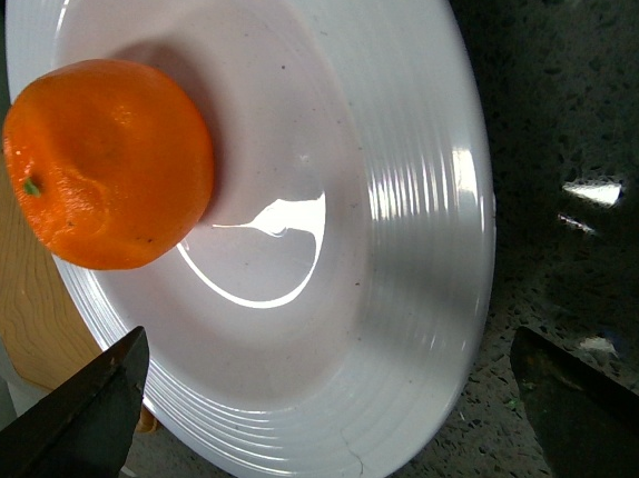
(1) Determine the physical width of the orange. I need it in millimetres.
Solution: ~72 mm.
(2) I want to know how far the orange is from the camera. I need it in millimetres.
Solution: ~134 mm.
